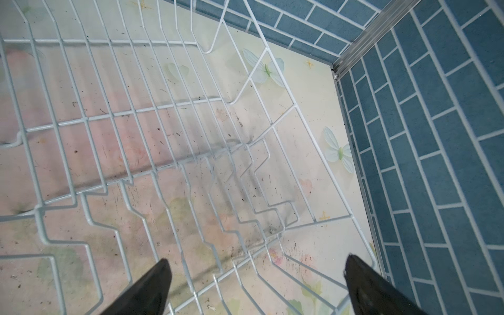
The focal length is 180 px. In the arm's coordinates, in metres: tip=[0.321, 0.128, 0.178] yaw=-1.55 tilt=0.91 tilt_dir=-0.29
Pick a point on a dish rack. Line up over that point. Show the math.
Dish rack: at (188, 162)
Spot straight below the gripper: (208, 251)
Error right in the picture ≈ -0.042 m
Error up in the picture ≈ 0.115 m
Picture right, in the arm's axes = (cos(yaw), sin(yaw)) = (cos(-1.55), sin(-1.55)) = (0.021, -1.000)
Picture up, in the arm's axes = (-sin(yaw), cos(yaw)) = (1.000, 0.021)
Move = error right × picture right + error up × picture up = -0.042 × (0.021, -1.000) + 0.115 × (1.000, 0.021) = (0.114, 0.044) m
Target = tip + move = (0.321, 0.128) + (0.114, 0.044) = (0.435, 0.172) m
Distance to move = √(0.114² + 0.044²) = 0.122 m
Already lined up (within 0.02 m)? 0.122 ≥ 0.02, so no
